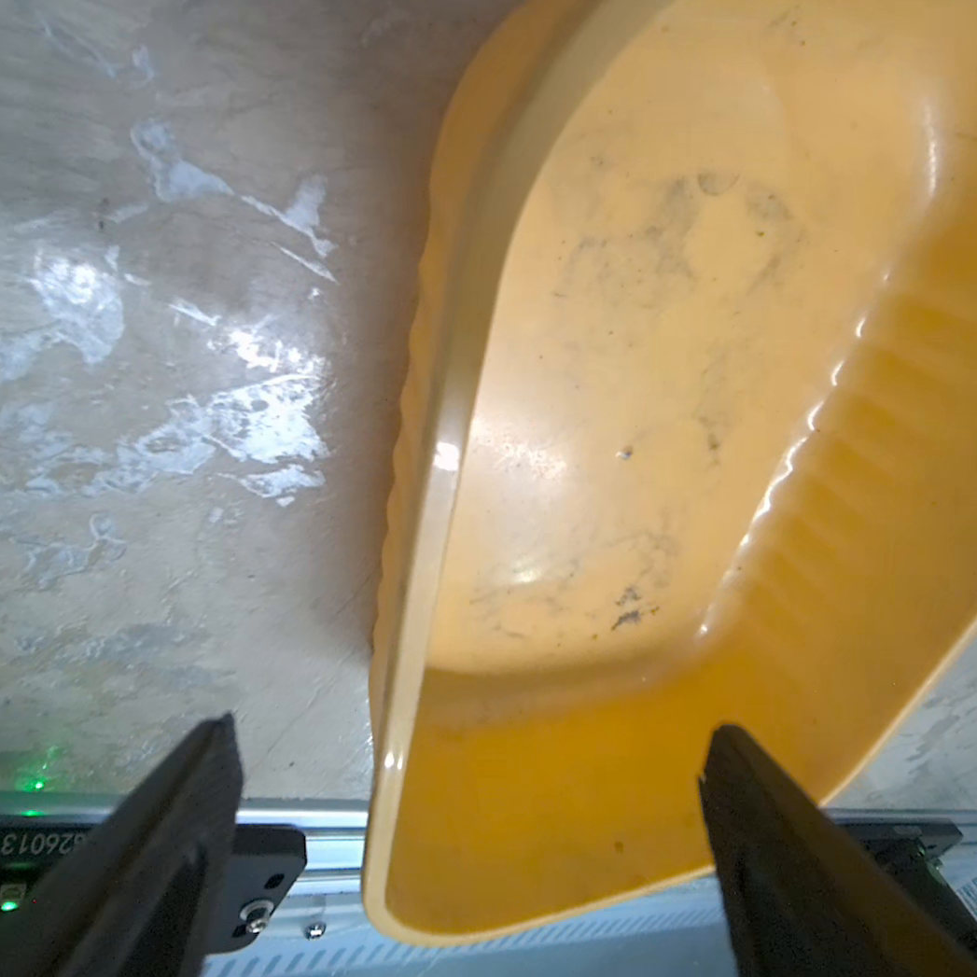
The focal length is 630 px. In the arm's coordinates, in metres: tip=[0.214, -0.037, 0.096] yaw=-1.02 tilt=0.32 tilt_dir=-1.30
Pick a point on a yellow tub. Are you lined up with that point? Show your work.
Yellow tub: at (774, 345)
Going straight down, the gripper lands at: (388, 437)
Gap right in the image: about 0.111 m
Gap up in the image: about 0.011 m
Image right, in the arm's axes = (cos(yaw), sin(yaw)) = (cos(-1.02), sin(-1.02)) = (0.523, -0.852)
Image up, in the arm's axes = (-sin(yaw), cos(yaw)) = (0.852, 0.523)
Move = gap right * image right + gap up * image up = 0.111 * (0.523, -0.852) + 0.011 * (0.852, 0.523) = (0.067, -0.089) m
Target = tip + move = (0.214, -0.037) + (0.067, -0.089) = (0.281, -0.126) m
Length of the move = sqrt(0.067^2 + (-0.089)^2) = 0.111 m
Lined up (within 0.02 m)? 0.111 >= 0.02, so no
